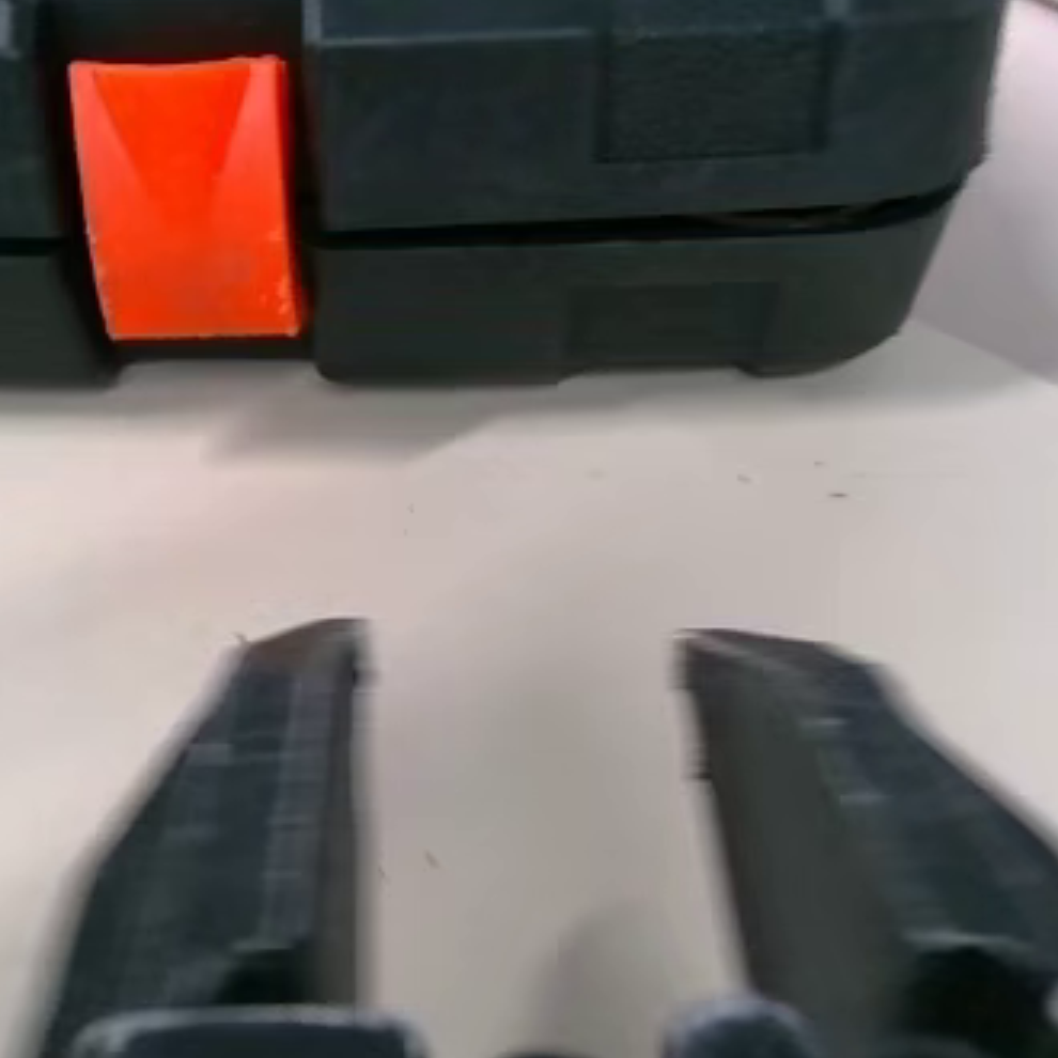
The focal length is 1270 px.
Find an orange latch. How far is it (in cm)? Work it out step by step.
Location: (181, 142)
Opposite edges: (177, 64), (197, 339)
Apparent span = √((197 − 177)² + (339 − 64)²) = 276 px
Physical span ≈ 3.7 cm
Depth = focal length × physical span / apparent span = 1270 × 3.7 / 276 = 17.0 cm
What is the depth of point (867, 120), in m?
0.17
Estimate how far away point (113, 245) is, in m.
0.18
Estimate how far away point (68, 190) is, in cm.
17.9
